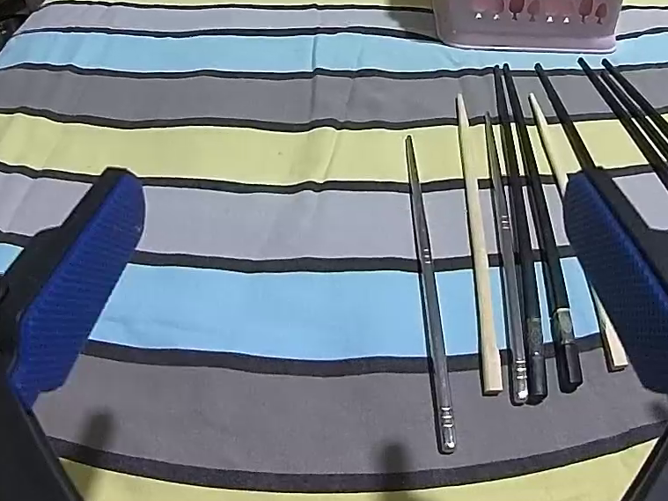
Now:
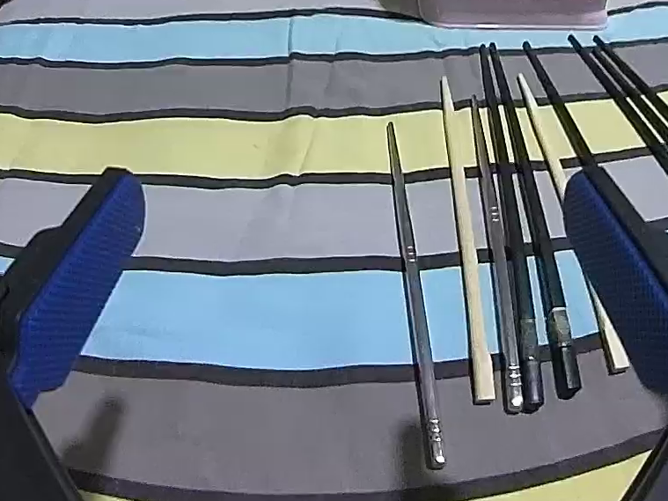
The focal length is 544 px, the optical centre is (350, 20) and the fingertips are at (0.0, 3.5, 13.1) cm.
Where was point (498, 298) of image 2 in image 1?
[507, 298]
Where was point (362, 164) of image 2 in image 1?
[382, 173]
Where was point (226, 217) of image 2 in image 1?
[252, 219]
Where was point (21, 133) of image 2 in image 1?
[53, 135]
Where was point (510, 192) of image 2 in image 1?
[519, 202]
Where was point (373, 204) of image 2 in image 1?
[392, 211]
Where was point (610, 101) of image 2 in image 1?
[616, 121]
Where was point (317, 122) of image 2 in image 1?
[339, 134]
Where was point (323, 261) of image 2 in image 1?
[344, 261]
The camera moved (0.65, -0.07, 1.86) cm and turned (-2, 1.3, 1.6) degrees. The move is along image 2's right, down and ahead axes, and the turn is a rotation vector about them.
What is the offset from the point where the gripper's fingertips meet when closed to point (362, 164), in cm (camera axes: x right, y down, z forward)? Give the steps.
Match in image 1: (382, 173)
Lens distortion: too large to triangulate
Estimated depth ~ 26.3 cm
Right of the camera ~ 0.6 cm
Down from the camera ~ 7.2 cm
Offset = (right, down, depth) - fingertips = (0.6, 7.2, 26.3) - (0.0, 3.5, 13.1) = (0.6, 3.7, 13.2) cm
Would the fingertips close on that exact spot? no
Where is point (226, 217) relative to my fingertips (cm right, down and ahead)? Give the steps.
Match in image 1: (252, 219)
Lens distortion: too large to triangulate
Estimated depth ~ 23.0 cm
Right of the camera ~ -5.6 cm
Down from the camera ~ 8.9 cm
Offset = (right, down, depth) - fingertips = (-5.6, 8.9, 23.0) - (0.0, 3.5, 13.1) = (-5.6, 5.4, 9.9) cm
Would the fingertips close on that exact spot? no
